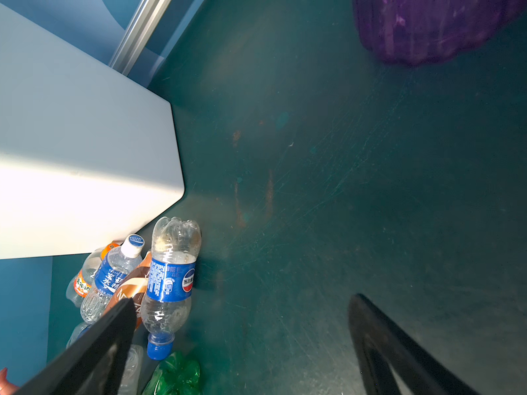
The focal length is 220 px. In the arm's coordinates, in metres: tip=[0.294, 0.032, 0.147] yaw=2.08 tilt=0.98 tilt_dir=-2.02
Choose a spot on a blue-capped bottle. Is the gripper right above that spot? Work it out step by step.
Blue-capped bottle: pixel (166, 305)
Going straight down, the gripper lands at: (332, 279)
Gap right in the picture: about -0.179 m
Gap up in the picture: about -0.035 m
Picture right, in the arm's axes = (cos(yaw), sin(yaw)) = (cos(2.08), sin(2.08)) = (-0.487, 0.873)
Picture up, in the arm's axes = (-sin(yaw), cos(yaw)) = (-0.873, -0.487)
Move = gap right * picture right + gap up * picture up = -0.179 * (-0.487, 0.873) + (-0.035) * (-0.873, -0.487) = (0.118, -0.139) m
New position = tip + move = (0.294, 0.032) + (0.118, -0.139) = (0.412, -0.107) m
Length of the move = sqrt(0.118^2 + (-0.139)^2) = 0.182 m
Lined up (within 0.02 m)? 0.182 >= 0.02, so no
